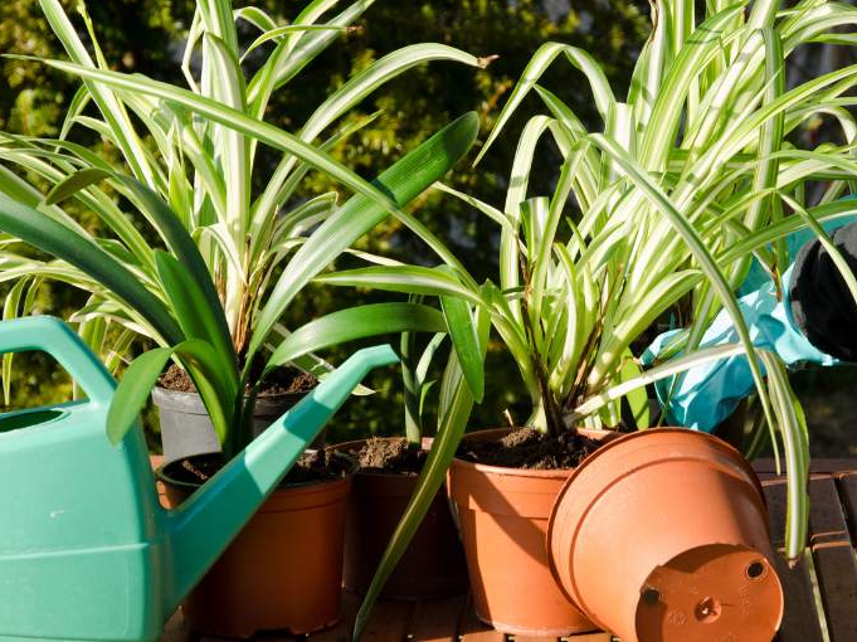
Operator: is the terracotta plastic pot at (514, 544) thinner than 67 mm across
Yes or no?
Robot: No
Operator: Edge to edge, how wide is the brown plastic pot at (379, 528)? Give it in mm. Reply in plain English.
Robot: The brown plastic pot at (379, 528) is approximately 138 mm in width.
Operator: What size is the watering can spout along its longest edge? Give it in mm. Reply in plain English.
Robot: Based on the photo, the length of the watering can spout is estimated at 205 mm.
